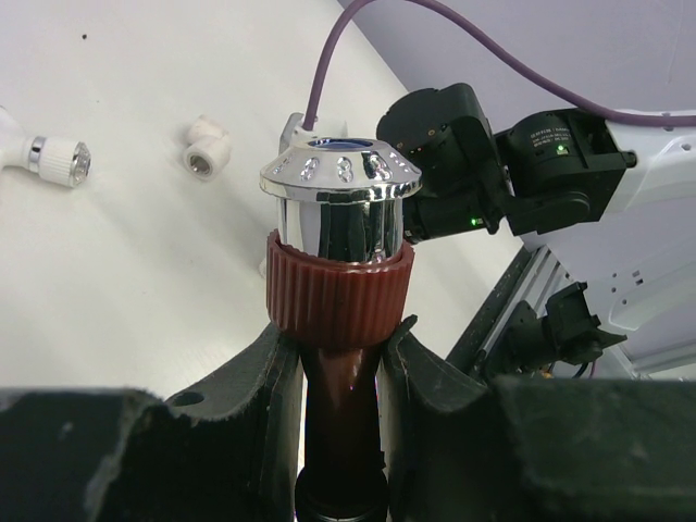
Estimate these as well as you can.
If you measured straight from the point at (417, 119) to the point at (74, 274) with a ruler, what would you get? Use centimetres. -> 28.2
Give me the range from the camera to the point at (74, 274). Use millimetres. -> 328
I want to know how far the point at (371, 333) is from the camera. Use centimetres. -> 10.1
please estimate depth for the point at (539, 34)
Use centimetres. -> 69.1
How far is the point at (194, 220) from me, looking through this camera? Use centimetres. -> 41.2
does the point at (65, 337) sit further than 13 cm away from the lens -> Yes.
